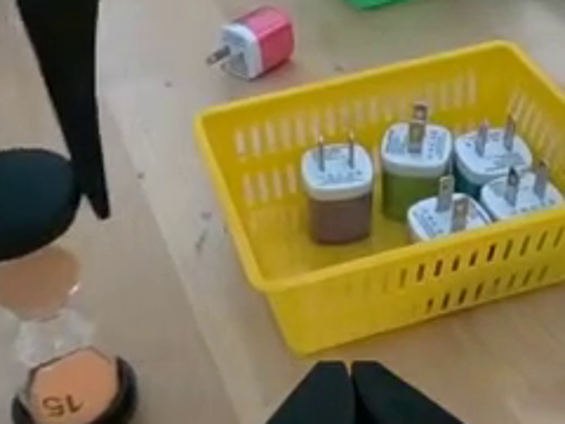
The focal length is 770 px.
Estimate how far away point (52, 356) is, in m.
0.261
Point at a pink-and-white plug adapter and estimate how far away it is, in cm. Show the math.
Position in the image: (255, 48)
Edges: (216, 63), (290, 26)
Apparent size = sqrt((290 - 216)^2 + (63 - 26)^2) = 83 px
True size ≈ 4.8 cm
Depth = focal length * true size / apparent size = 770 * 4.8 / 83 = 44.5 cm
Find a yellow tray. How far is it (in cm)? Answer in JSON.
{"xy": [349, 290], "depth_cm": 27.3}
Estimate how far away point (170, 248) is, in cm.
35.4
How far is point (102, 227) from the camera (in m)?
0.369
